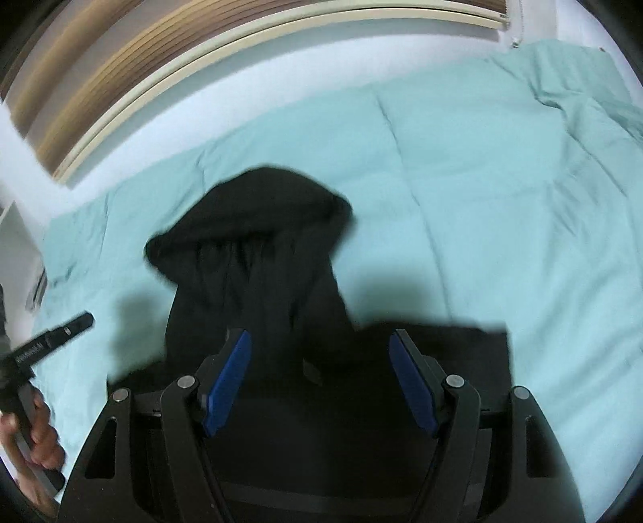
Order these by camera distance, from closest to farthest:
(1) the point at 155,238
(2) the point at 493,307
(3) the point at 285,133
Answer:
1. (2) the point at 493,307
2. (1) the point at 155,238
3. (3) the point at 285,133

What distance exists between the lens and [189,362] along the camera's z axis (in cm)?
27.0

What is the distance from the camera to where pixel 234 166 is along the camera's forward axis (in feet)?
1.429

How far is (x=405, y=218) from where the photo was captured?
0.325 metres

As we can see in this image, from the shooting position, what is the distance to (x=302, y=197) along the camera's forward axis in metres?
0.311

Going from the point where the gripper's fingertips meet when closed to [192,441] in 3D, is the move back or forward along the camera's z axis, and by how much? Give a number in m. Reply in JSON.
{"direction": "back", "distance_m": 0.084}

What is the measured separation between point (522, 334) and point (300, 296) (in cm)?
27.3

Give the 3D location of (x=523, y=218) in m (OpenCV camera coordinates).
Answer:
(0.293, -0.072, 0.261)

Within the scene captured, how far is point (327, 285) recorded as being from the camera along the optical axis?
0.287 m

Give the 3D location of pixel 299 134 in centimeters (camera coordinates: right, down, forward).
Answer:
(-3.9, -24.7, 41.0)

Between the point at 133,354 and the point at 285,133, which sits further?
the point at 285,133

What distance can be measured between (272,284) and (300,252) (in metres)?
0.053

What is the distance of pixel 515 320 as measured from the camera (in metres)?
0.220

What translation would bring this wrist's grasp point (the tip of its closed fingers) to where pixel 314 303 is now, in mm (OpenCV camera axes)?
(-8, 4, 148)

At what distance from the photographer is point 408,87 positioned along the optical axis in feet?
1.227

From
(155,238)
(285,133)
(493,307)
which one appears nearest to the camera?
(493,307)

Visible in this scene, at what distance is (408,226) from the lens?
1.048 ft

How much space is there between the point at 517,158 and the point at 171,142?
2.467 feet

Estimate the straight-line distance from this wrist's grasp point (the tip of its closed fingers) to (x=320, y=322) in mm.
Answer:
139

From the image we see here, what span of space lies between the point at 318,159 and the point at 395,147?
5.10 inches

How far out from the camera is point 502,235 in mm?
267

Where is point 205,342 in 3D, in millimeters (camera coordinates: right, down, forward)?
(-144, 94, 276)

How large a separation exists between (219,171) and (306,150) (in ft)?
0.614

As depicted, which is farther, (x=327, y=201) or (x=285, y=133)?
(x=285, y=133)

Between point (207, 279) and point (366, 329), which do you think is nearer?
point (366, 329)

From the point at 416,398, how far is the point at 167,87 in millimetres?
630

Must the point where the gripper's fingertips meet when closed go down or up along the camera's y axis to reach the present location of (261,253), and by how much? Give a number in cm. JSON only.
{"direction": "up", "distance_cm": 5.5}
